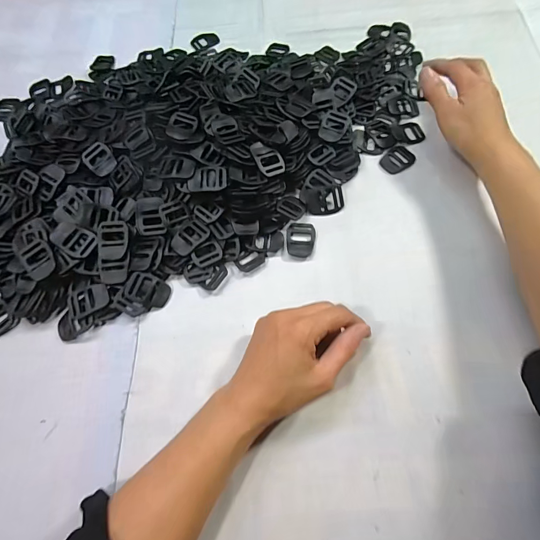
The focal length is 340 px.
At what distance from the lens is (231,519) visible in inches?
10.12

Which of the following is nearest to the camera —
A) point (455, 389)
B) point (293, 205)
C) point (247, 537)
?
point (247, 537)

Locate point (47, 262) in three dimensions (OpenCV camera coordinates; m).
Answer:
(-0.208, -0.007, 0.318)

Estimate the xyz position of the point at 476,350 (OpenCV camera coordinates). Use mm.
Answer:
(181, 70, 295)

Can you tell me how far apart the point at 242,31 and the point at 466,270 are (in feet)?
1.47

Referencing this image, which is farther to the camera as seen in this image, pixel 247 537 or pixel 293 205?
pixel 293 205

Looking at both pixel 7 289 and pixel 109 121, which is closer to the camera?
pixel 7 289

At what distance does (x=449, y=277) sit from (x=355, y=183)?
137 millimetres

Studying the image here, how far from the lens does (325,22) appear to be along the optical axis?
489 millimetres

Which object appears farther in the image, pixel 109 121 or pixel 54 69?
pixel 54 69

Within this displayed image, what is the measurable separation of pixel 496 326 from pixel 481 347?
0.079 feet

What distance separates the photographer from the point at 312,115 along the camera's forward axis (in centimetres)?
37.5

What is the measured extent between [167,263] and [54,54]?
417 millimetres

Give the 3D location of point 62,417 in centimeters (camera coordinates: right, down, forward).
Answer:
(-17.9, 12.7, 29.3)

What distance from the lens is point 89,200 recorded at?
1.110 feet

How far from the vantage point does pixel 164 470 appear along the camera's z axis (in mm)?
236

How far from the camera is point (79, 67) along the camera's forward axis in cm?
48.9

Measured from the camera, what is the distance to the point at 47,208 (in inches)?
13.49

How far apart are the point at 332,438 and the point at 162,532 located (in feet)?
0.45

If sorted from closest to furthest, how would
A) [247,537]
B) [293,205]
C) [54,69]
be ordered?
[247,537] → [293,205] → [54,69]

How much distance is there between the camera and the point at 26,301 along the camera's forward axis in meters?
0.32

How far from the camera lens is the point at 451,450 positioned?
0.878ft

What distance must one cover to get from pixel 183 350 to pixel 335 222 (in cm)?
19.7
